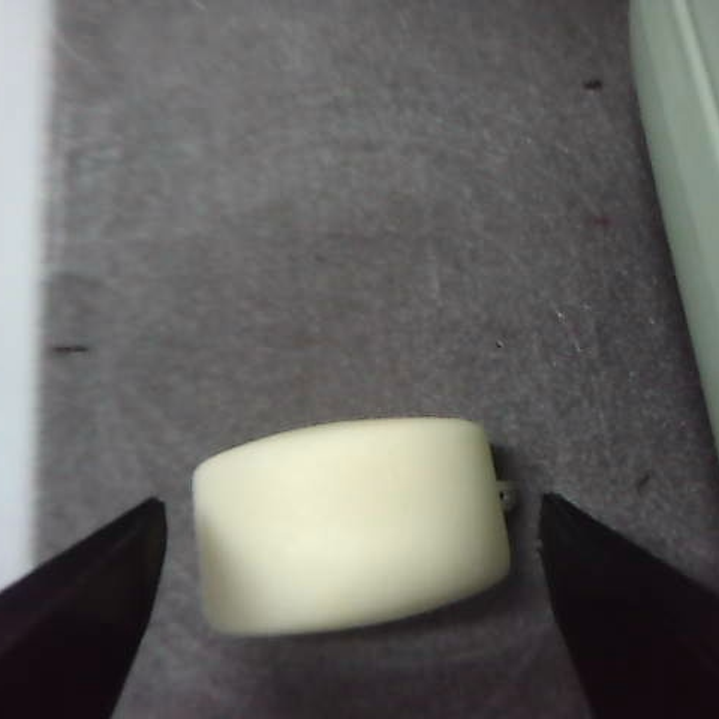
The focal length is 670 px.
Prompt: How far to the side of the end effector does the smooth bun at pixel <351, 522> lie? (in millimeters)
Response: left by 1

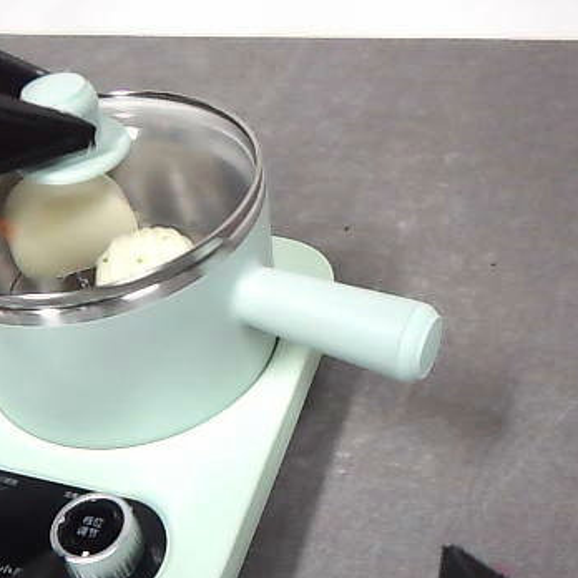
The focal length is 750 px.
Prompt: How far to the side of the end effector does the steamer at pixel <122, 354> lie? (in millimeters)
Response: left by 51

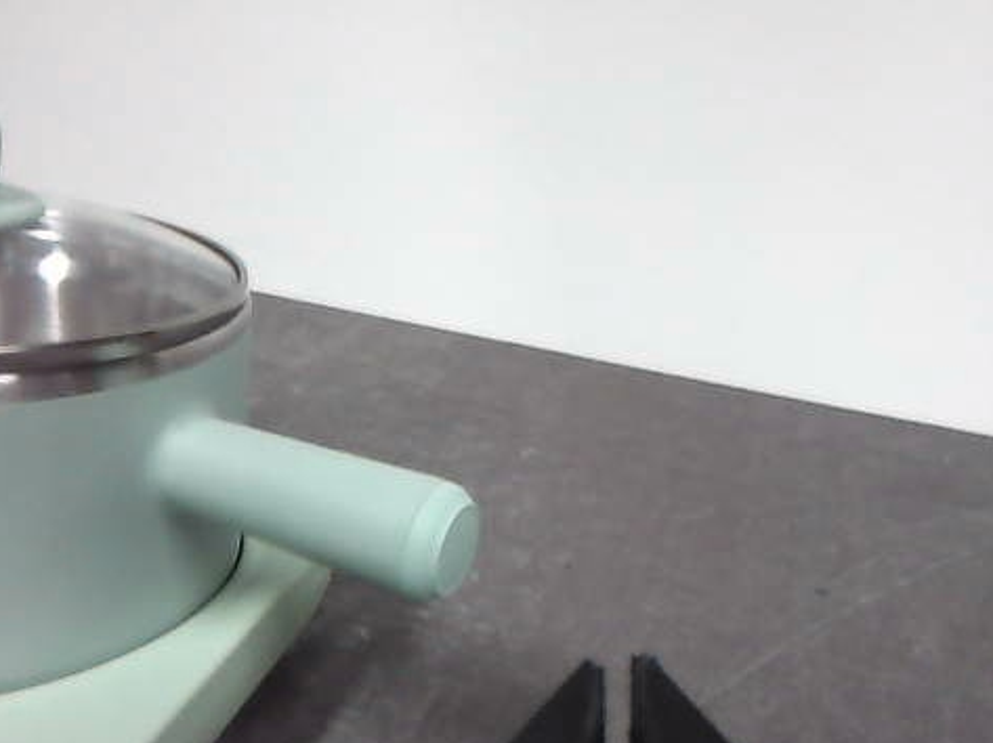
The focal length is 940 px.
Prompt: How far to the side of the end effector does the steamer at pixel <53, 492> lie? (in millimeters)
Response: left by 135

